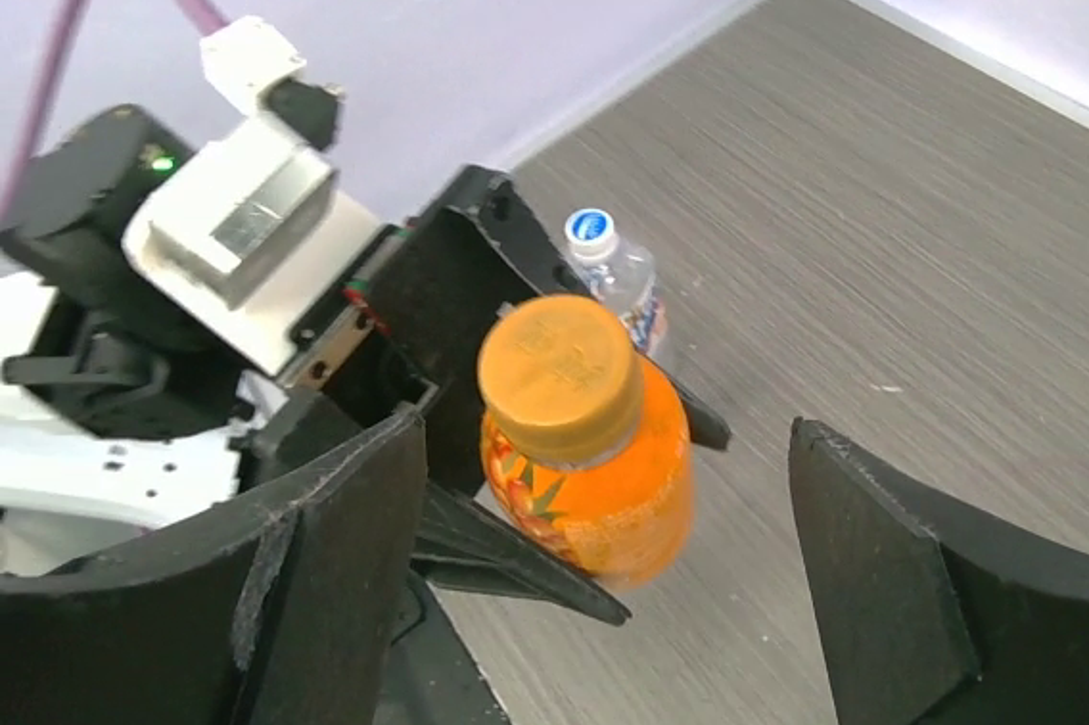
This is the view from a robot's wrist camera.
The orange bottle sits seven inches from the camera.
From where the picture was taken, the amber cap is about seven inches away.
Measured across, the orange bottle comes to two inches.
